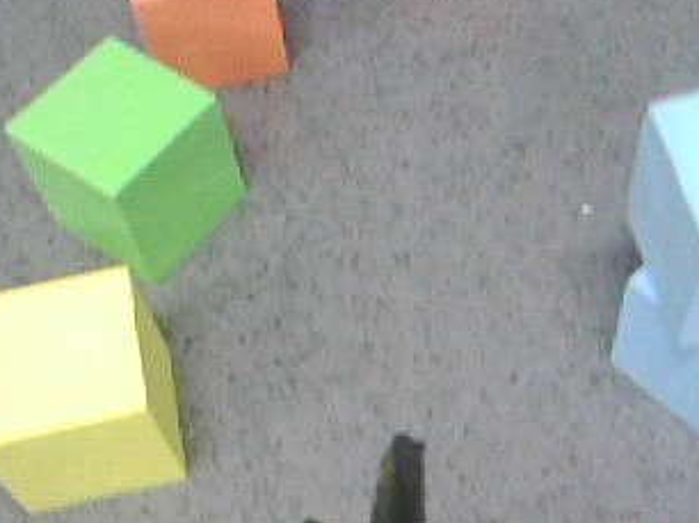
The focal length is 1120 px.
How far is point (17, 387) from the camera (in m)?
0.38
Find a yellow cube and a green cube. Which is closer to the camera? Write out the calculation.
Yellow cube: at (69, 371), depth ~ 38.0 cm
Green cube: at (126, 147), depth ~ 42.7 cm
Compare the depths: 38.0 < 42.7
Answer: yellow cube
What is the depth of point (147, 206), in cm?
43.5
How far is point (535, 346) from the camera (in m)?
0.44
